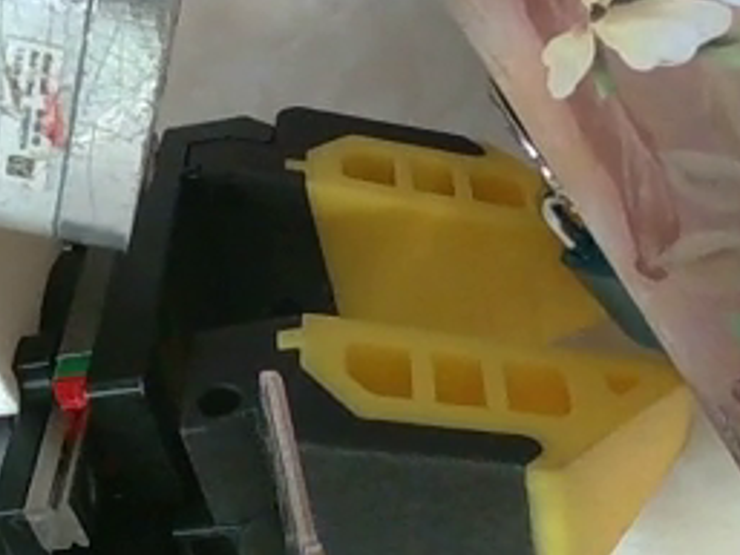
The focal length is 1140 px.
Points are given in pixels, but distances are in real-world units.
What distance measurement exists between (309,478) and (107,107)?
53mm

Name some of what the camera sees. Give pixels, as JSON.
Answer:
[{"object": "thin grey key", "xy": [298, 493]}, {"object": "blue padlock", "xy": [585, 245]}]

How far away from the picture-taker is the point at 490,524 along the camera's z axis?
0.507 ft

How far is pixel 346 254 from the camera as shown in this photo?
19.5cm

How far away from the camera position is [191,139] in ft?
0.655

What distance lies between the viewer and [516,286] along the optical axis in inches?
7.86

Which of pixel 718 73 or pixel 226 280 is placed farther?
pixel 226 280

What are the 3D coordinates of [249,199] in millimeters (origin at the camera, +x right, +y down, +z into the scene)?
(-21, -13, 191)

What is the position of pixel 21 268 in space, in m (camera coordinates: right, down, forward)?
(-0.053, -0.001, 0.170)

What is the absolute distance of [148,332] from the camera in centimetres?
15.9

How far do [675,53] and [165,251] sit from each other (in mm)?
80

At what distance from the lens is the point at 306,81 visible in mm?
300

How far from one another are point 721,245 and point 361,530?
6.1cm

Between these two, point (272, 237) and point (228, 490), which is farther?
point (272, 237)

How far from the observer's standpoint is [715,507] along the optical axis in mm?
209

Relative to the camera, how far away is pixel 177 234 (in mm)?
178

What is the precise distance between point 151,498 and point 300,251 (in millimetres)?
52

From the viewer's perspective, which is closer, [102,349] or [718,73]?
[718,73]
